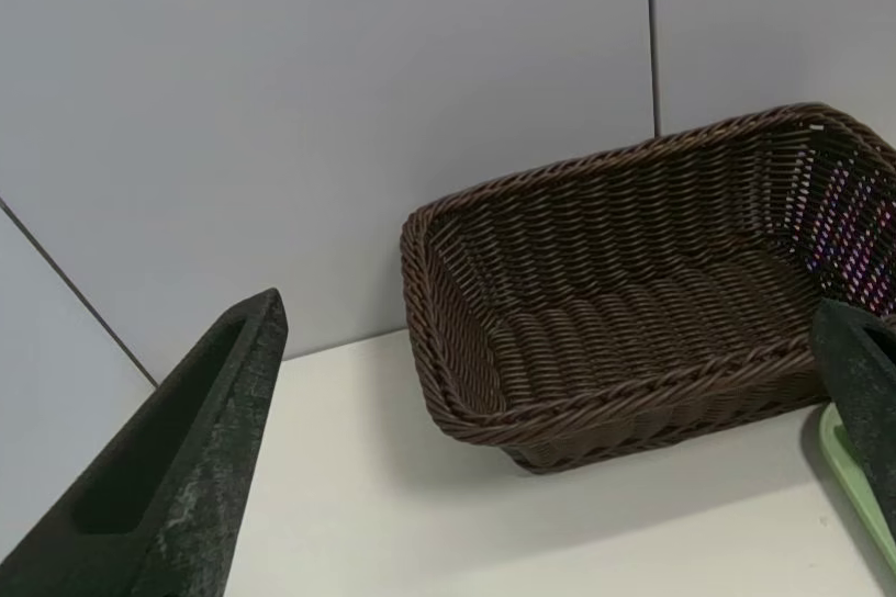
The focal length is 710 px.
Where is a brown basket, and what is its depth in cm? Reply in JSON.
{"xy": [649, 390], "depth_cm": 34.1}
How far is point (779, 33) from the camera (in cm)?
42.9
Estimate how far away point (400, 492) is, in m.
0.447
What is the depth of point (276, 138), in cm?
42.6
